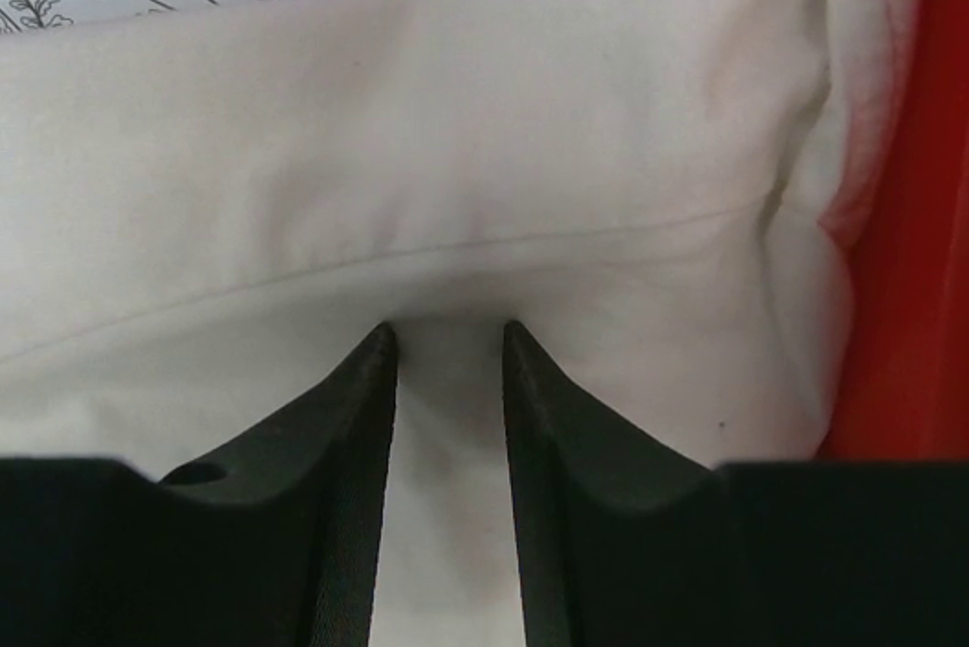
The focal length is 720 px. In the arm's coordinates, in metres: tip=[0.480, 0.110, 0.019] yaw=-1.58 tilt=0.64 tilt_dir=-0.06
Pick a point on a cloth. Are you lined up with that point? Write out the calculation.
Cloth: at (143, 220)
Spot straight below the gripper: (448, 338)
Offset right in the image ~ -0.058 m
Offset up in the image ~ 0.026 m
Image right, in the arm's axes = (cos(yaw), sin(yaw)) = (cos(-1.58), sin(-1.58)) = (-0.009, -1.000)
Image up, in the arm's axes = (-sin(yaw), cos(yaw)) = (1.000, -0.009)
Move = offset right * image right + offset up * image up = -0.058 * (-0.009, -1.000) + 0.026 * (1.000, -0.009) = (0.027, 0.058) m
Goal = tip + move = (0.480, 0.110) + (0.027, 0.058) = (0.507, 0.168) m
Length of the move = sqrt(0.027**2 + 0.058**2) = 0.064 m
Lined up (within 0.02 m)? 0.064 >= 0.02, so no
